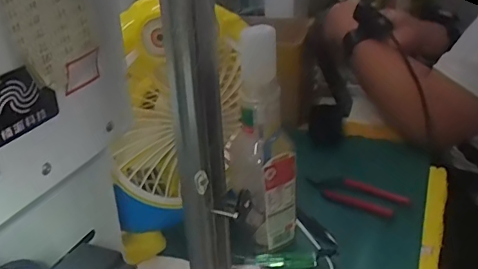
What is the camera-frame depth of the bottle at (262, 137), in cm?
51.6
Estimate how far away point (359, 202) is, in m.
0.62
